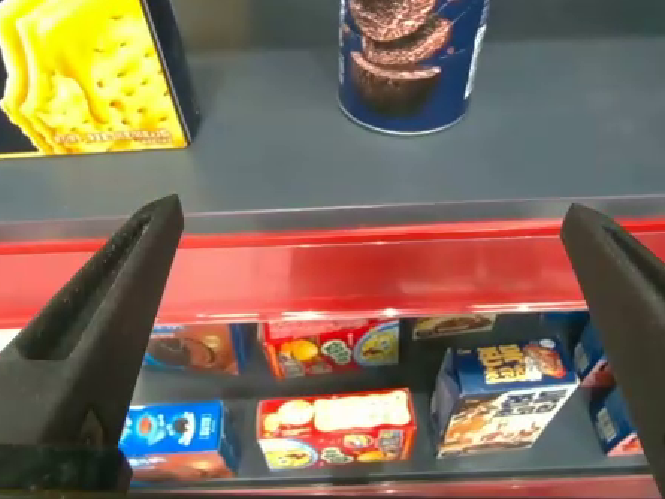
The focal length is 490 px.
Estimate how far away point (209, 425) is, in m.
0.371
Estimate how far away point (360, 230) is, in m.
0.215
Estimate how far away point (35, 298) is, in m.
0.219
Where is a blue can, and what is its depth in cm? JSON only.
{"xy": [414, 12], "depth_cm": 19.7}
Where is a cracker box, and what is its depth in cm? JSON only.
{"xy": [344, 428], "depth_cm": 41.6}
